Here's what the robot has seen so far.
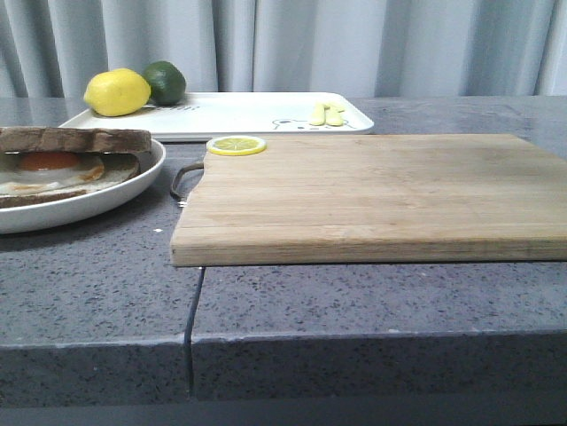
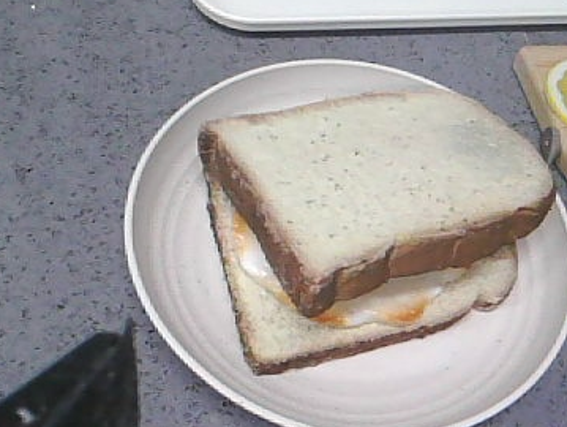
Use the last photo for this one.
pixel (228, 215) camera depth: 33.7 cm
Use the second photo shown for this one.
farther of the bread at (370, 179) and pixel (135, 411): the bread at (370, 179)
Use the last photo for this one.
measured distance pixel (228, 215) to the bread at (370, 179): 6.4 cm
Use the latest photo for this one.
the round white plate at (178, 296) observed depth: 32.5 cm
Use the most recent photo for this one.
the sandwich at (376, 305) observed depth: 31.6 cm
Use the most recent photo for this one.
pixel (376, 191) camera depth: 31.2 cm
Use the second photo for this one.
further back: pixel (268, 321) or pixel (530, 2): pixel (530, 2)
